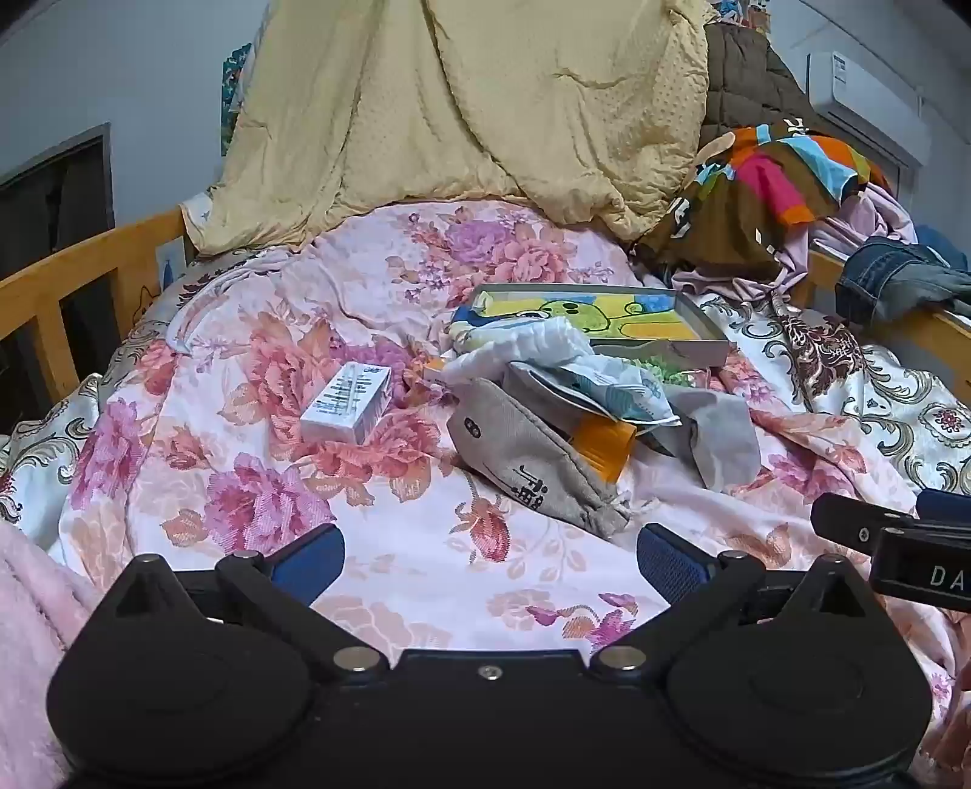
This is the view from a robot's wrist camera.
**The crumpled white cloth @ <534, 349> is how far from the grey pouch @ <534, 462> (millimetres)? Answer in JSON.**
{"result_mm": 89}

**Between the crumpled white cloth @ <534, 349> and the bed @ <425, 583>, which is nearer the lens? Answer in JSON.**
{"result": "bed"}

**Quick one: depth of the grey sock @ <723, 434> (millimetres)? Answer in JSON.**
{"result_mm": 343}

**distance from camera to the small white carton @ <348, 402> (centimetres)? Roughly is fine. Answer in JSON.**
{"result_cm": 39}

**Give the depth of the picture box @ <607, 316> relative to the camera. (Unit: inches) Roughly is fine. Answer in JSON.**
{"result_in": 27}

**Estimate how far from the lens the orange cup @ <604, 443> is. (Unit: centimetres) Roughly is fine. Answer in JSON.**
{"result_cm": 35}

